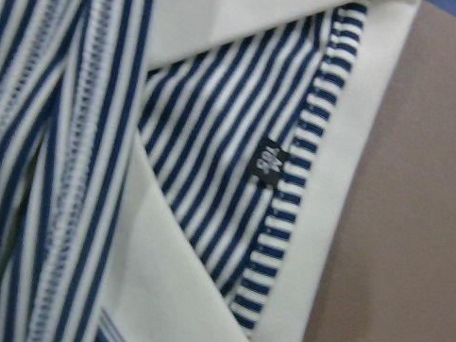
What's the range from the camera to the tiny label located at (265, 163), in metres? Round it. ~0.16 metres.
